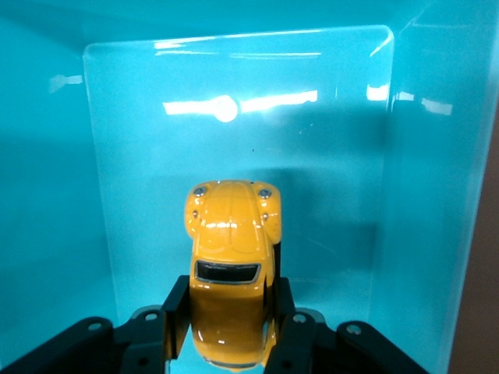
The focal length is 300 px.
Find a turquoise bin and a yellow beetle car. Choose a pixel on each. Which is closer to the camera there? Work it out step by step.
Turquoise bin: at (355, 104), depth ≈ 19.9 cm
Yellow beetle car: at (232, 216), depth ≈ 14.0 cm
Compare the depths: 14.0 < 19.9
Closer: yellow beetle car
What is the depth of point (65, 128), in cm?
21.5
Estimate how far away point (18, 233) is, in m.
0.185
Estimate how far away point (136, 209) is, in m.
0.250
